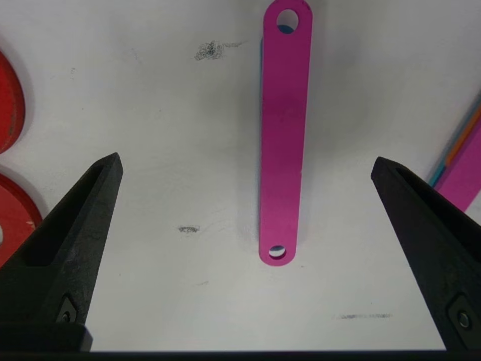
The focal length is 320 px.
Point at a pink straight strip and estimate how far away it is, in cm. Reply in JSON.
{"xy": [285, 46], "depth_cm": 13.5}
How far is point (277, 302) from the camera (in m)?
0.203
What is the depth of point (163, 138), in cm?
16.4
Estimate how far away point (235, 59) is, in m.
0.148
